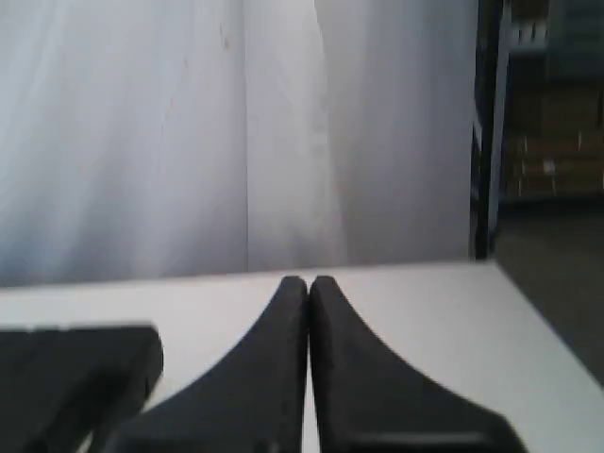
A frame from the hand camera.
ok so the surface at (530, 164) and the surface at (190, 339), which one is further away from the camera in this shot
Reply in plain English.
Of the surface at (530, 164) and the surface at (190, 339), the more remote from the camera is the surface at (530, 164).
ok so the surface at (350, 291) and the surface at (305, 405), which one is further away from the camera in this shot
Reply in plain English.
Of the surface at (350, 291) and the surface at (305, 405), the more remote from the camera is the surface at (350, 291).
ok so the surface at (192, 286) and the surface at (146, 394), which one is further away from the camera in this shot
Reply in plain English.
Of the surface at (192, 286) and the surface at (146, 394), the more remote from the camera is the surface at (192, 286).
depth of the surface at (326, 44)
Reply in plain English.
The distance between the lens and the surface at (326, 44) is 753 mm.
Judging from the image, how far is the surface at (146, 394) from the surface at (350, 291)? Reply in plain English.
The straight-line distance between the surface at (146, 394) and the surface at (350, 291) is 306 mm.
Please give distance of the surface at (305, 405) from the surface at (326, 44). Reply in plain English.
Measured point to point, the surface at (305, 405) and the surface at (326, 44) are 544 mm apart.
